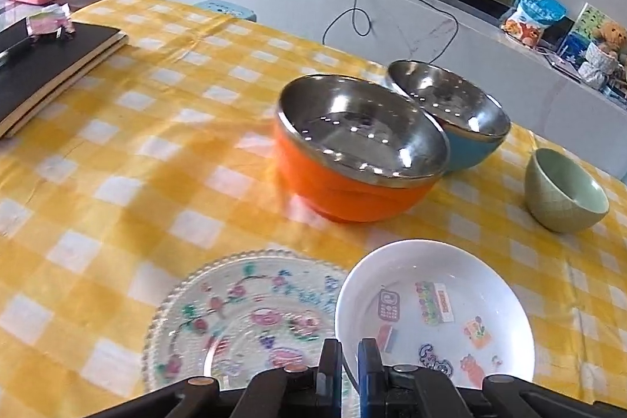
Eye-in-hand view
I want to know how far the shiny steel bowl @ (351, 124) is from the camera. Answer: Estimated at 13.6 inches.
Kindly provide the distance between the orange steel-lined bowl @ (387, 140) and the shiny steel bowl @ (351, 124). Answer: I'd say 1.2 inches.
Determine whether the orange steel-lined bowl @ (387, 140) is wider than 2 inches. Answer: yes
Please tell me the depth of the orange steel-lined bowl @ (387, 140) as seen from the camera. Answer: 13.7 inches, roughly.
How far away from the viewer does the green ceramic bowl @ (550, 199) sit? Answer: Estimated at 15.6 inches.
